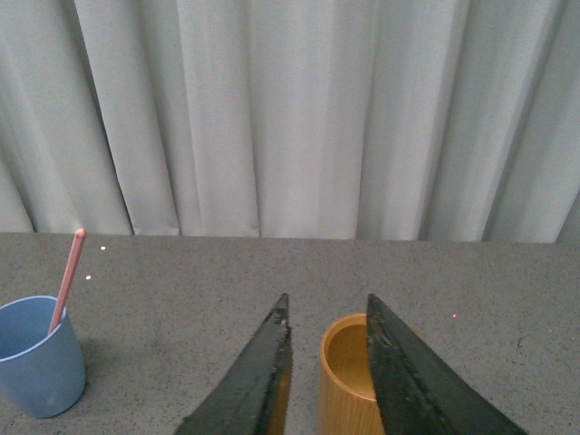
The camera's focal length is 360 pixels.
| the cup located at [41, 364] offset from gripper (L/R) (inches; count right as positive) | -8.9 |
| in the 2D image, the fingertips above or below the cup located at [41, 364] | above |
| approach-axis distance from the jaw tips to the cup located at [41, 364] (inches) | 5.2 |
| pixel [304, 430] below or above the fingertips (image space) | below |
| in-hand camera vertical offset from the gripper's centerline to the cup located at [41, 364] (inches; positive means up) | -7.7 |
